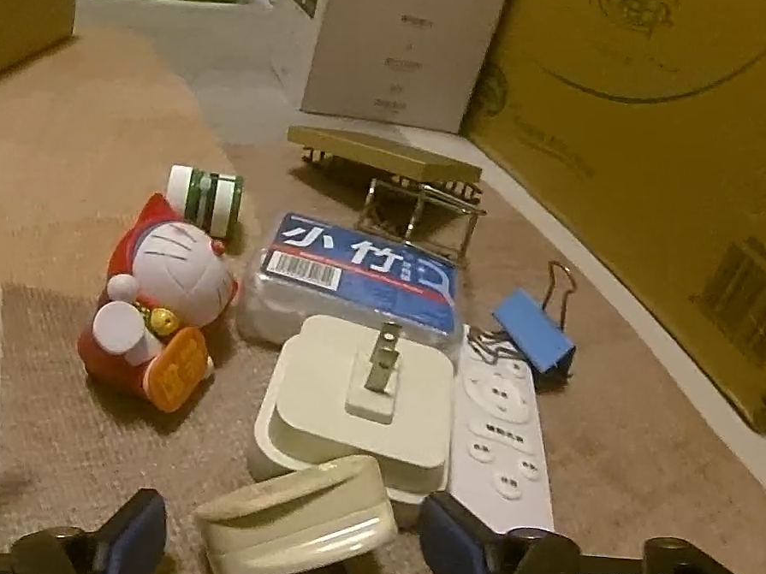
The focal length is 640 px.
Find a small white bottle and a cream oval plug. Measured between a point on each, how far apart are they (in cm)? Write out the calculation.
Small white bottle: at (209, 195), depth ≈ 27.3 cm
Cream oval plug: at (299, 520), depth ≈ 15.1 cm
Difference in the image plane ≈ 11.5 cm
Depth difference = 27.3 − 15.1 = 12.2 cm
Total distance = √(difference in the image plane² + depth difference²) = √(11.5² + 12.2²) = 16.8 cm
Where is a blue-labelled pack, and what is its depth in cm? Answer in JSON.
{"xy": [354, 281], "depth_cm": 24.0}
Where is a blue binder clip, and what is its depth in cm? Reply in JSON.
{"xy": [538, 328], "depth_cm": 26.6}
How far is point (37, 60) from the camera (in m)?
0.425
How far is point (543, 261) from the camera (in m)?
0.352
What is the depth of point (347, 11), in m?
0.389
